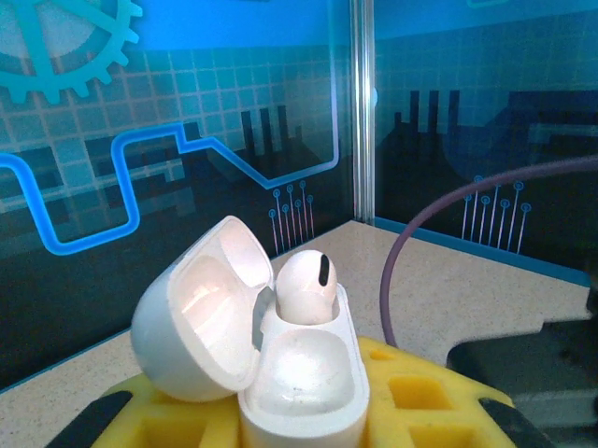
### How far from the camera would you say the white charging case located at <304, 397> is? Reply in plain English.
Measured from the camera, the white charging case located at <304, 397> is 57 mm away.

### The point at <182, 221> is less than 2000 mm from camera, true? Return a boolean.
True

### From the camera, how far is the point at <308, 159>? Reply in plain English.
In this image, the depth of the point at <308, 159> is roughly 796 mm.

